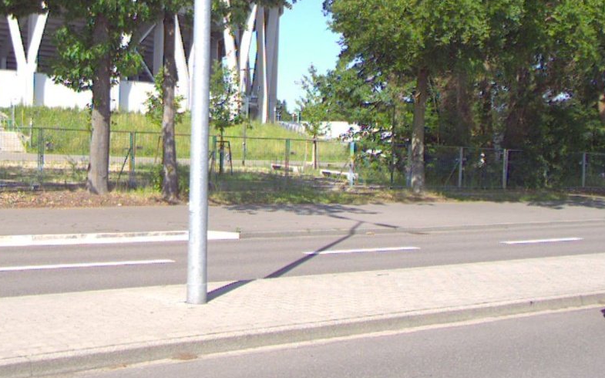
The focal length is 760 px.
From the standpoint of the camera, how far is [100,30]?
20.2 m

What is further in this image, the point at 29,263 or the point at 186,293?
the point at 29,263

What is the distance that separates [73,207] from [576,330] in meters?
13.1

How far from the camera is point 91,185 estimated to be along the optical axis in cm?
2127

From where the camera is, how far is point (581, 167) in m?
49.7

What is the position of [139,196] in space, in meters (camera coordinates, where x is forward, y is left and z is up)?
(21.46, 4.69, -0.22)

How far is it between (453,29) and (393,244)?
542 inches

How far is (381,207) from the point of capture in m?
24.0

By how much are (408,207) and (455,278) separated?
48.8ft

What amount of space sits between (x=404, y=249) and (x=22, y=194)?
10426mm

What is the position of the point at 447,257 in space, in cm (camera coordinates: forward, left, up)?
(1369, -234, -109)

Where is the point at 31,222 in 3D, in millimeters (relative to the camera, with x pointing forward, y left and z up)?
(14713, 5469, -674)

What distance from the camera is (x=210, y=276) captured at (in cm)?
1011

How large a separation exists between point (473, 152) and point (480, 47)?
14.0m

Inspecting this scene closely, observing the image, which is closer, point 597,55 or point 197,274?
point 197,274

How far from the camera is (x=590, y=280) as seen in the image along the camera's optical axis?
750 cm

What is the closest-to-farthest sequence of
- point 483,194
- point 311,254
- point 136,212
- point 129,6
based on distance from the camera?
point 311,254
point 136,212
point 129,6
point 483,194

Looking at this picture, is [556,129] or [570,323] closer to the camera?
[570,323]

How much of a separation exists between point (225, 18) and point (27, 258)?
36.1ft

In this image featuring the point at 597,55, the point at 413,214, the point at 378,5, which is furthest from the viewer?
the point at 597,55

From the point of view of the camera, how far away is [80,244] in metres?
13.1

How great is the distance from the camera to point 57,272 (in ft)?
31.9

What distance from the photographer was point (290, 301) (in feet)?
25.8
